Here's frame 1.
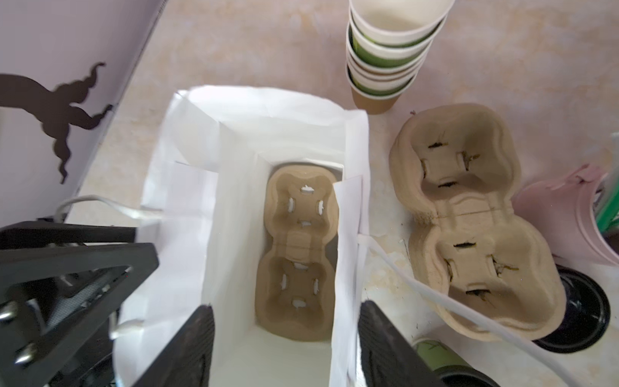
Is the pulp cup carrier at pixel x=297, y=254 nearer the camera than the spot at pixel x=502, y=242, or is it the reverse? the spot at pixel x=502, y=242
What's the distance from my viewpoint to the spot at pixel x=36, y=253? about 11.4cm
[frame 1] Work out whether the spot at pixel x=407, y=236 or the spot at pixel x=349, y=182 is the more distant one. the spot at pixel x=407, y=236
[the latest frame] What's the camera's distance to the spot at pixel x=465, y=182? about 30.8cm
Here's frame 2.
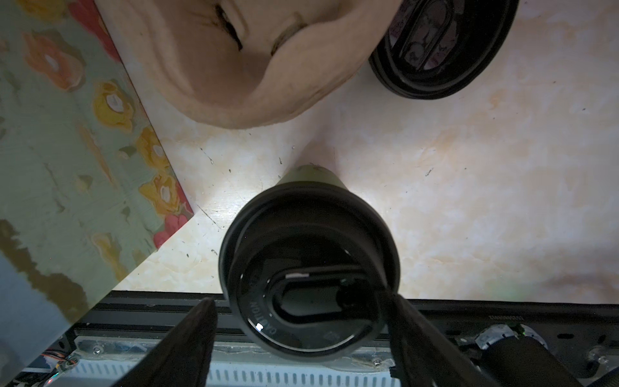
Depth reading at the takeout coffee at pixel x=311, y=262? about 8.9cm
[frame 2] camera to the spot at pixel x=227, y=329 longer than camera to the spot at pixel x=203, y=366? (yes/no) yes
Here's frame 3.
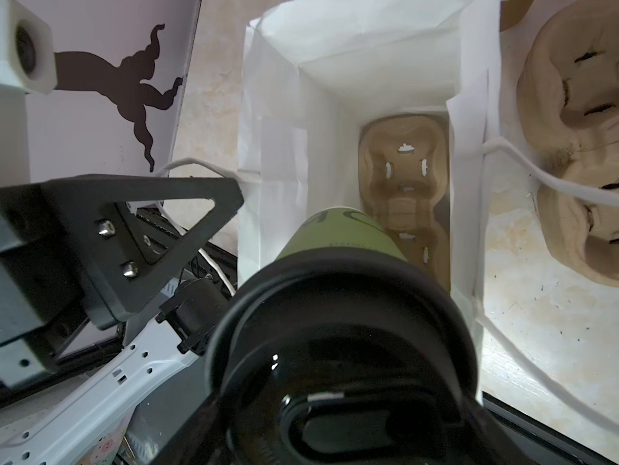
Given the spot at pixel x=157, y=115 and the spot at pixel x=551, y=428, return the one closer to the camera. the spot at pixel x=551, y=428
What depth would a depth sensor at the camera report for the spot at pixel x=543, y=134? about 23.4cm
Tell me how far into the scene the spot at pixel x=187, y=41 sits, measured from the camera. about 60.6cm
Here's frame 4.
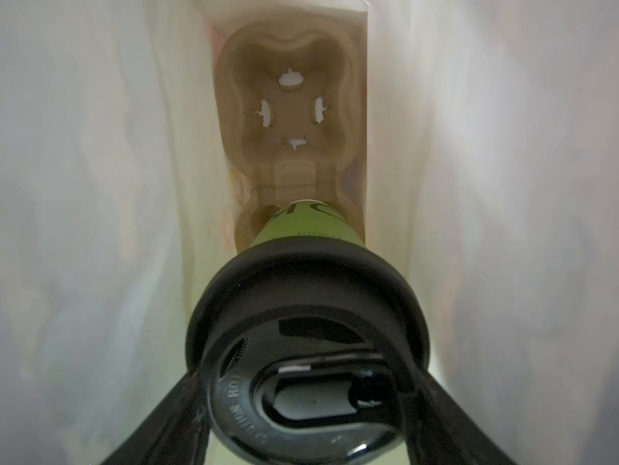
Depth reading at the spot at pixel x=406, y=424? about 6.9cm
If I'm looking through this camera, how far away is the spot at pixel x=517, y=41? about 17.3cm
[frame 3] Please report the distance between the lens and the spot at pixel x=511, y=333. about 33.6cm
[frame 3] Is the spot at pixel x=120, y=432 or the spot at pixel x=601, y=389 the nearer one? the spot at pixel x=601, y=389
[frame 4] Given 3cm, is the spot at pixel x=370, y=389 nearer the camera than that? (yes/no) no
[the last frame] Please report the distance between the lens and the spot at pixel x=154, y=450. about 5.6cm
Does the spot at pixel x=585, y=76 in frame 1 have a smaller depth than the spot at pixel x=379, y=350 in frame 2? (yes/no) no
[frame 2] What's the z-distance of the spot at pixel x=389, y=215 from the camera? about 21.2cm
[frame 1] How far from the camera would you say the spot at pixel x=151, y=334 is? about 16.0cm
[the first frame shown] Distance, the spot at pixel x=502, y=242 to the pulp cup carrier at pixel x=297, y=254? about 24.4cm
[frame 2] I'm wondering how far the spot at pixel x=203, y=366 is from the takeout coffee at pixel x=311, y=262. about 5.5cm
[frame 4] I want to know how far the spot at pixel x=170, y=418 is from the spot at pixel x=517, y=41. about 26.2cm
